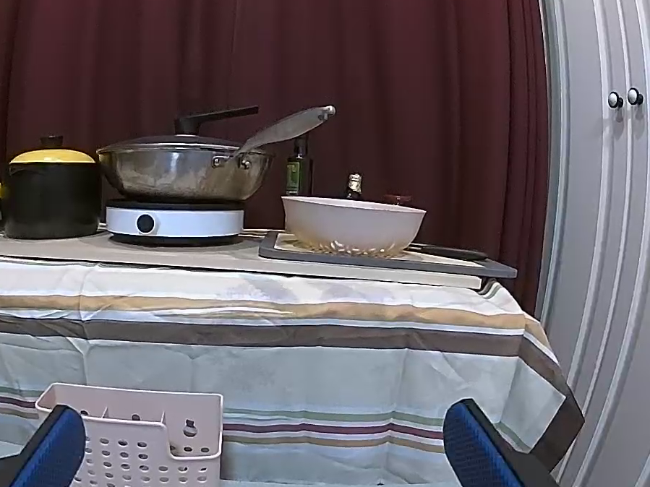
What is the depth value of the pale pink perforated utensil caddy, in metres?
Around 0.402 meters.
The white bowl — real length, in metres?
Roughly 0.209 meters at its longest.
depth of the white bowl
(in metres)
Roughly 0.632 meters from the viewpoint.
